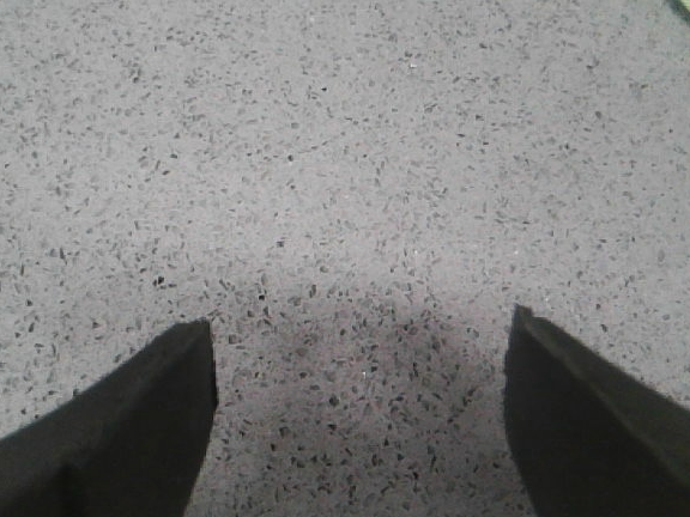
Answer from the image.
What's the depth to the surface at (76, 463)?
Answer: 7 centimeters, roughly.
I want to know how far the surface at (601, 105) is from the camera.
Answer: The camera is 23 centimeters from the surface at (601, 105).
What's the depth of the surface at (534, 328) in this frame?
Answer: I'd estimate 11 centimeters.
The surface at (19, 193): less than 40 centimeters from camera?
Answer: Yes
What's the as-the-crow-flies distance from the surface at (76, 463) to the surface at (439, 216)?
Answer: Just about 16 centimeters.
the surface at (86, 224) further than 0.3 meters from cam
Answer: No
